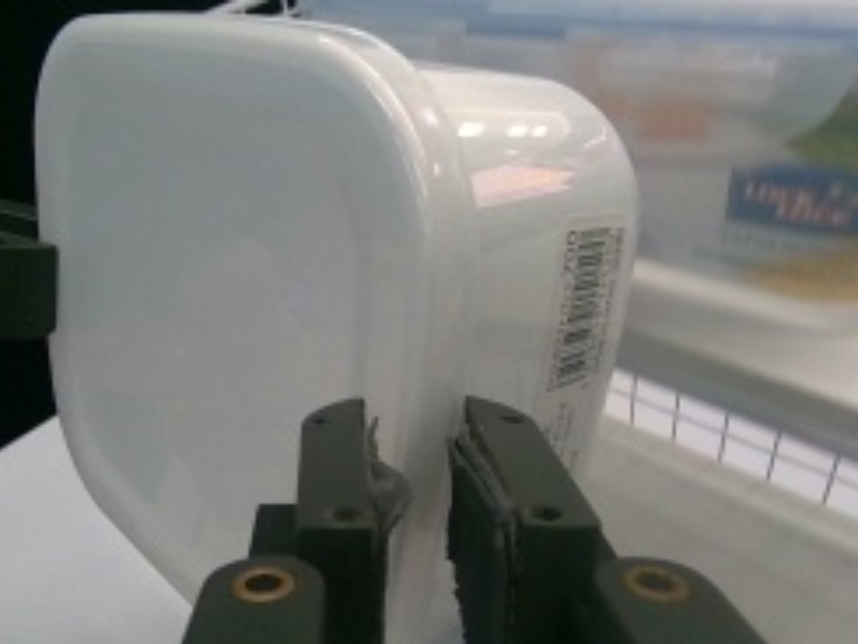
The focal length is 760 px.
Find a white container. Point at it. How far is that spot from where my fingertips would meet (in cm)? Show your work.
Where the fingertips would meet: pixel (405, 477), depth ~ 11.2 cm
White container: pixel (337, 218), depth ~ 11.6 cm
Ahead = object depth - fingertip depth = 11.6 - 11.2 = 0.4 cm
Right of the fingertips ~ -1.0 cm
Down from the fingertips ~ -3.9 cm
Straight-line distance = sqrt(ahead**2 + right**2 + down**2) = sqrt(0.4**2 + (-1.0)**2 + (-3.9)**2) = 4.0 cm
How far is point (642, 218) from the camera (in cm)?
19.3
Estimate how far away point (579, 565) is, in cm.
7.5
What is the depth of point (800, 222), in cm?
16.5
